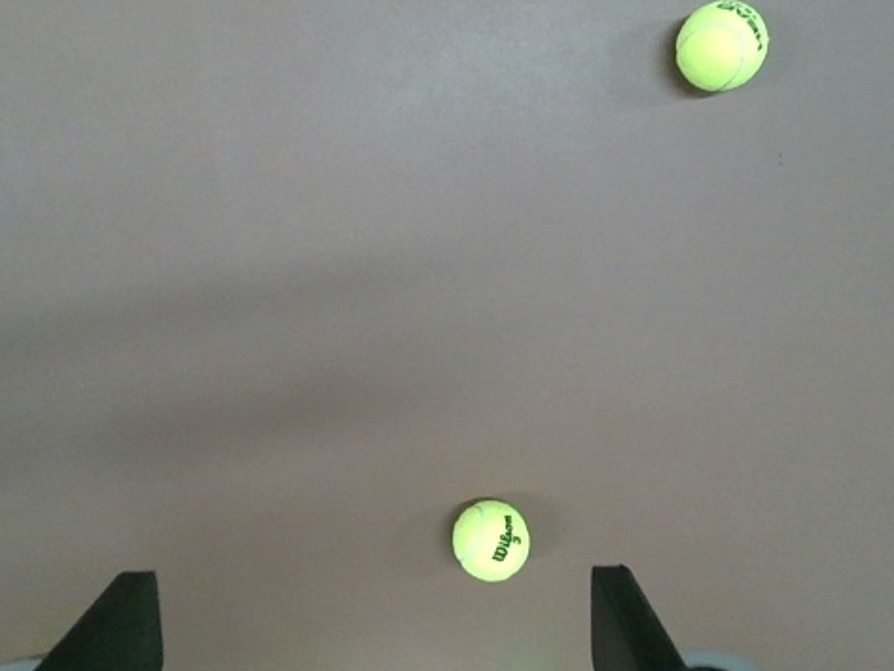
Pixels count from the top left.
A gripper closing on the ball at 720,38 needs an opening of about 7 cm.
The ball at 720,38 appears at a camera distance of 55 cm.
